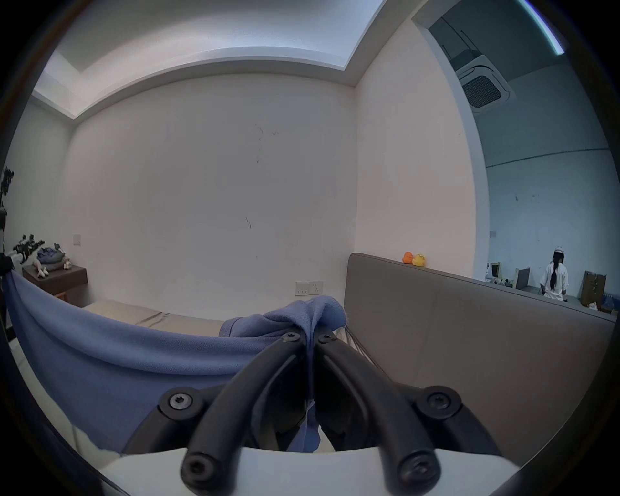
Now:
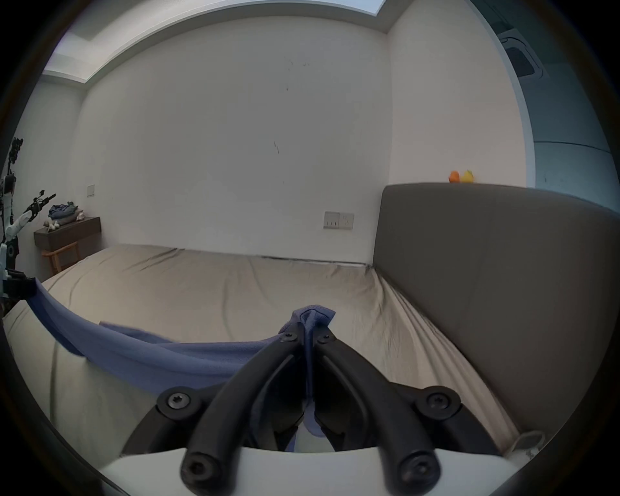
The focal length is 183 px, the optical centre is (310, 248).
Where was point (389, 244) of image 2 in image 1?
[355, 310]
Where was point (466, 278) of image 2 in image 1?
[414, 352]
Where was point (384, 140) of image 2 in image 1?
[349, 208]
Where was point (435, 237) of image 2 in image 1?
[390, 313]
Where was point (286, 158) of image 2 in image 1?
[258, 233]
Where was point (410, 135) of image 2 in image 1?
[372, 206]
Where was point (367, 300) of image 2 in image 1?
hidden
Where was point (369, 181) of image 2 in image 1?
[335, 249]
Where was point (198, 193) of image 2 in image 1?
[179, 263]
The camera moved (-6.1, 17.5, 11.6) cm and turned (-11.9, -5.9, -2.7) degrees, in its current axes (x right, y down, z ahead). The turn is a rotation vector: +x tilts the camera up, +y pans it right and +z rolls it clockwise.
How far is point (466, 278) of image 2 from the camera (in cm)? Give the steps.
Match in image 1: (414, 352)
Lens distortion: too large to triangulate
Estimated depth: about 39.3 cm
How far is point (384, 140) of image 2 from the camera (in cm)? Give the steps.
Match in image 1: (349, 208)
Lens distortion: too large to triangulate
Estimated depth: about 92.4 cm
